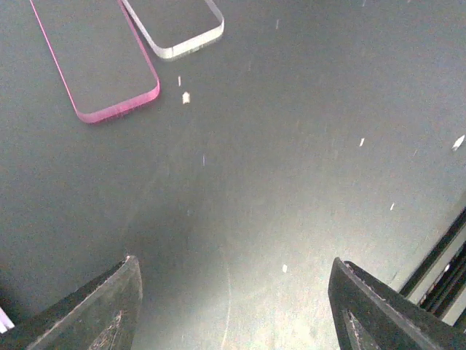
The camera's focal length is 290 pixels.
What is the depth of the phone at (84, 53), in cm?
25.0
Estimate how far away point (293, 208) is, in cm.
22.8
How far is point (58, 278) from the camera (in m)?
0.20
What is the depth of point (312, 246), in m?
0.22
